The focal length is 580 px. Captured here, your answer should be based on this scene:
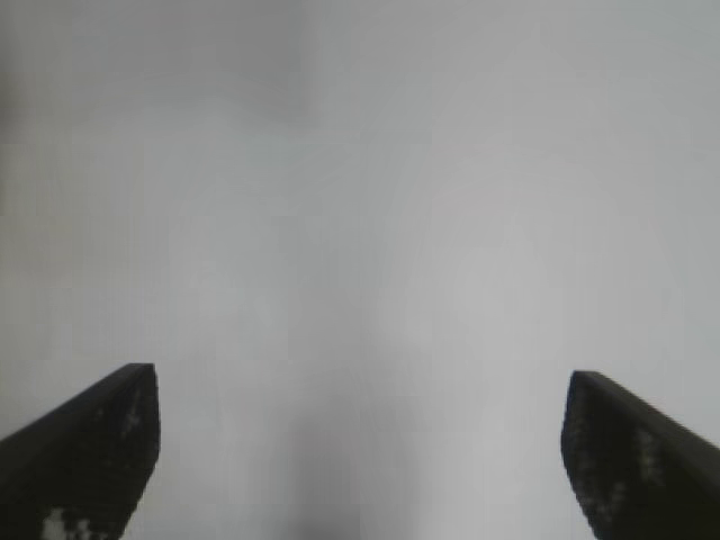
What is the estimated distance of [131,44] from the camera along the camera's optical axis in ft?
0.853

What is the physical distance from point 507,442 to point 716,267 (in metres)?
0.143

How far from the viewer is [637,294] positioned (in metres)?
0.303

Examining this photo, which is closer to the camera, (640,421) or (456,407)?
(640,421)

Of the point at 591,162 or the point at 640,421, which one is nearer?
the point at 640,421

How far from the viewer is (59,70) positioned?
10.33 inches

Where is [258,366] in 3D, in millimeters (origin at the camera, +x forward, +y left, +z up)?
(312, 54, -56)

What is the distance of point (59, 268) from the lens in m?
0.293

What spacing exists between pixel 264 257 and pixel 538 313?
0.146 m

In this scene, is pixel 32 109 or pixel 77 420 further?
pixel 32 109

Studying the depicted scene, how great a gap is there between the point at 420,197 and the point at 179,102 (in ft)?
0.403

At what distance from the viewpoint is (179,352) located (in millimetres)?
310

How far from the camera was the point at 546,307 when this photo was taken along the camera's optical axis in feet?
0.997

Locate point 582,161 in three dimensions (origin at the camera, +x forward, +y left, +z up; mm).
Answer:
(282, -109, 50)

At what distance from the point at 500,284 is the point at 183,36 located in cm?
19.3

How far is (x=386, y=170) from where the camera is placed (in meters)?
0.283

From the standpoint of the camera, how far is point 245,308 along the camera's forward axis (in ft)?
0.998

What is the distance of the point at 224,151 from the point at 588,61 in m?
0.175

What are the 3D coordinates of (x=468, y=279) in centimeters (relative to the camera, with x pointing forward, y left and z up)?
(30.0, -5.7, -0.9)

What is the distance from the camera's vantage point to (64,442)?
0.283 ft

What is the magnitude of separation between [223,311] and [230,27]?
0.457 ft
